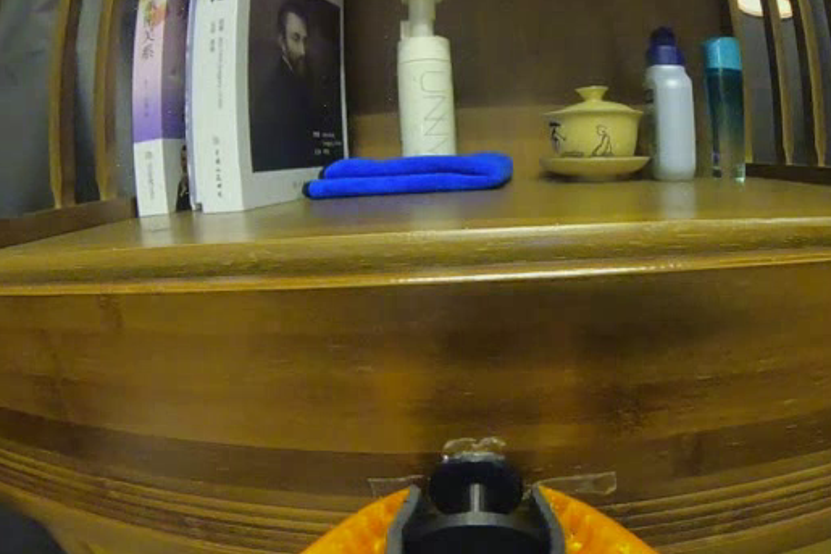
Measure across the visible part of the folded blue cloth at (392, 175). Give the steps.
Real size ≈ 14.0 cm
Opposite edges: (314, 180), (512, 168)
Size in pixels = sqrt((512 - 314)^2 + (180 - 168)^2) = 198 px
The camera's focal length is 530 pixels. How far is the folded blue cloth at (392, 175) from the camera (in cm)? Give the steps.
Depth = focal length * real size / size in pixels = 530 * 14.0 / 198 = 37.5 cm
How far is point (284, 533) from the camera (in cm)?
16.5
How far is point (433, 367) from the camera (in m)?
0.148
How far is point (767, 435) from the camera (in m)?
0.150
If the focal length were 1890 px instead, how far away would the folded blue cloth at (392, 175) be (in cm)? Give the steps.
Depth = focal length * real size / size in pixels = 1890 * 14.0 / 198 = 133.6 cm
